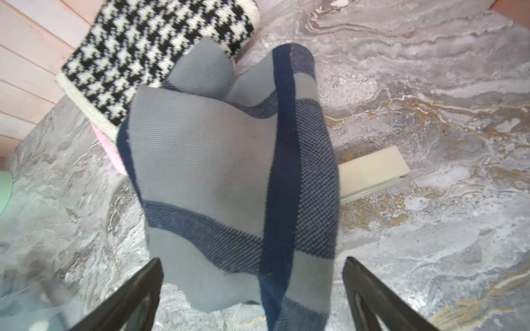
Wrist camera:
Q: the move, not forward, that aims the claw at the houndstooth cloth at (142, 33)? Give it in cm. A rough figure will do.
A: left by 14, up by 12
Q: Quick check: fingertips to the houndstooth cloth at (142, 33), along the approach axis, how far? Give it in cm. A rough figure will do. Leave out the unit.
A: 21
